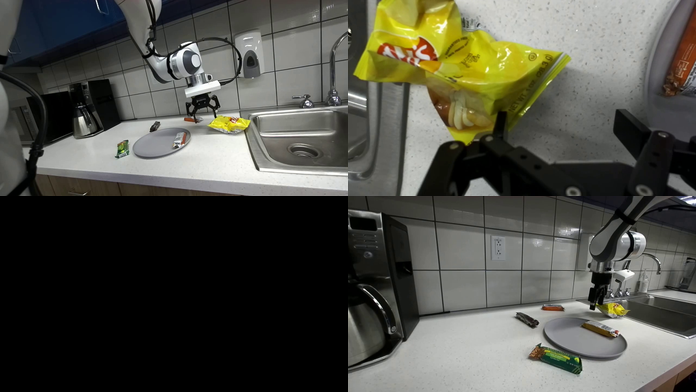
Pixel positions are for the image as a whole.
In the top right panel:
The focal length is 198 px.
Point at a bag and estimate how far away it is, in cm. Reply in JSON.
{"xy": [478, 65], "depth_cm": 15.6}
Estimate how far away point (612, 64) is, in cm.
19.7
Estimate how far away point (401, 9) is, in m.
0.150
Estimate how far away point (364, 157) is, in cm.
26.8
